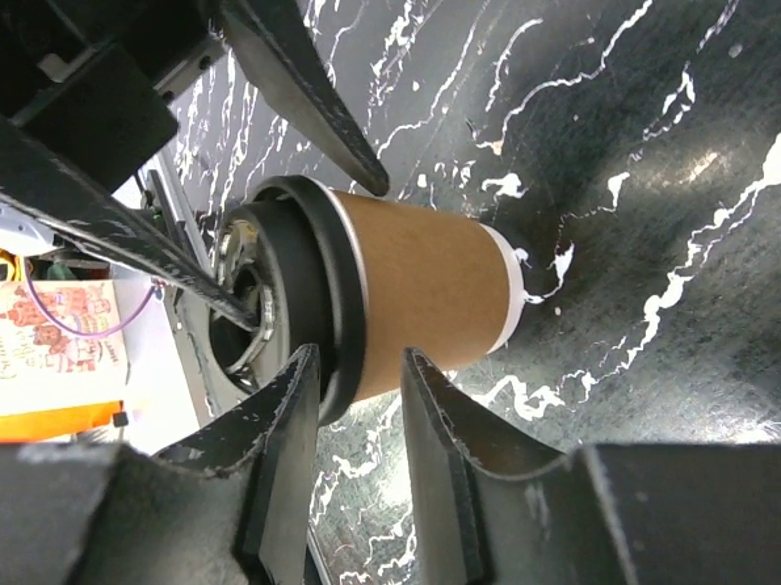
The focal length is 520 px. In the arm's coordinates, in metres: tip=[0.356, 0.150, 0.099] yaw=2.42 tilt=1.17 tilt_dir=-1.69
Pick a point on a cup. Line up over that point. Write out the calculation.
Cup: at (433, 278)
Where the gripper would land: (364, 356)
Gap right in the image ≈ -0.006 m (measured parallel to the ground, though from here the point appears right of the landing spot)
Gap up in the image ≈ 0.023 m
Image right, in the arm's axes = (cos(yaw), sin(yaw)) = (cos(2.42), sin(2.42)) = (-0.751, 0.661)
Image up, in the arm's axes = (-sin(yaw), cos(yaw)) = (-0.661, -0.751)
Move = gap right × image right + gap up × image up = -0.006 × (-0.751, 0.661) + 0.023 × (-0.661, -0.751) = (-0.011, -0.021) m
Goal = tip + move = (0.356, 0.150) + (-0.011, -0.021) = (0.345, 0.129) m
Length of the move = √((-0.011)² + (-0.021)²) = 0.024 m
Lined up already (within 0.02 m)? 0.024 ≥ 0.02, so no
